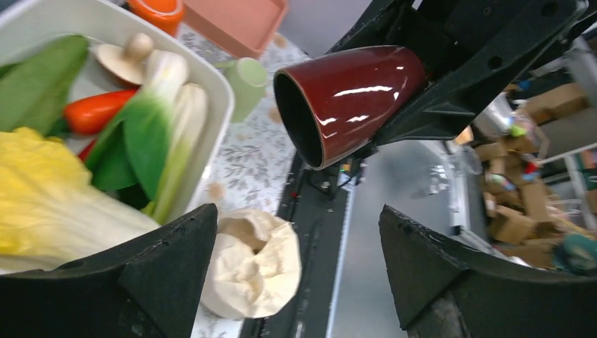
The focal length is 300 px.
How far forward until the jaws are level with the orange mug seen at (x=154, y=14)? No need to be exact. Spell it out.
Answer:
thirty-nine centimetres
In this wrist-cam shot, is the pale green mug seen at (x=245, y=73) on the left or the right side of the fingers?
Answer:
left
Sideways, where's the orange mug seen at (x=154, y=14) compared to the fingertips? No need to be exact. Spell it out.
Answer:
twenty-two centimetres to the left
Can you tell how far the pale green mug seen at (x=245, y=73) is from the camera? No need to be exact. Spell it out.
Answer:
forty-nine centimetres
